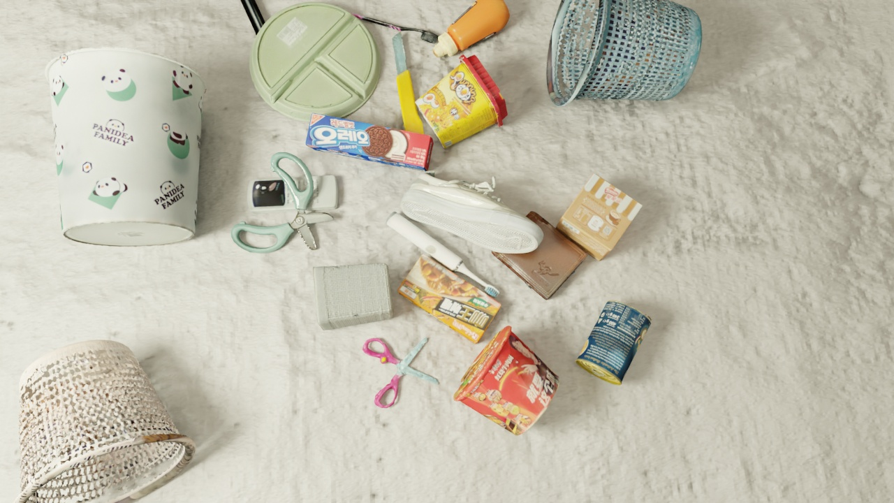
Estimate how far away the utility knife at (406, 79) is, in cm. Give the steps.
Edge pixels: (398, 33), (414, 132)
Physical size across the line of sight ≈ 17.7 cm
Size in the image = sqrt((414 - 398)^2 + (132 - 33)^2) = 100 px
Focal length ≈ 640 px
Depth = focal length * physical size / size in the image = 640 * 17.7 / 100 = 113.3 cm
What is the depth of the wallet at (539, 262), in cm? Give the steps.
Edge pixels: (526, 215), (580, 263)
Physical size across the line of sight ≈ 11.9 cm
Size in the image = sqrt((580 - 526)^2 + (263 - 215)^2) = 72 px
Depth = focal length * physical size / size in the image = 640 * 11.9 / 72 = 105.8 cm
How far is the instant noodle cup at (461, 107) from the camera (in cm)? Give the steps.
Edge pixels: (459, 58), (502, 123)
Physical size across the line of sight ≈ 13.0 cm
Size in the image = sqrt((502 - 459)^2 + (123 - 58)^2) = 78 px
Depth = focal length * physical size / size in the image = 640 * 13.0 / 78 = 106.7 cm
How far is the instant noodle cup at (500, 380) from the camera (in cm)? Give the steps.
Edge pixels: (509, 326), (458, 401)
Physical size across the line of sight ≈ 13.4 cm
Size in the image = sqrt((509 - 458)^2 + (401 - 326)^2) = 91 px
Depth = focal length * physical size / size in the image = 640 * 13.4 / 91 = 94.2 cm
